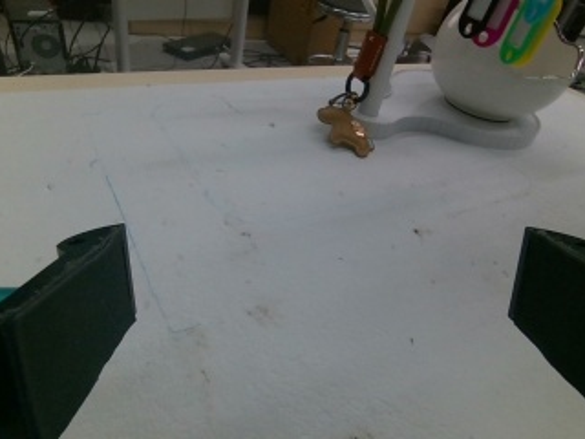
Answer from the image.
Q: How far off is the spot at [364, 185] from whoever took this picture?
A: The camera sees the spot at [364, 185] at a depth of 29.8 cm.
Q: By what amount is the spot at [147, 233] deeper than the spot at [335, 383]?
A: Subtracting the depth of the spot at [335, 383] from that of the spot at [147, 233] gives 4.7 cm.
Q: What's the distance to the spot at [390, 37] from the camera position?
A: The range from the camera to the spot at [390, 37] is 31.9 cm.
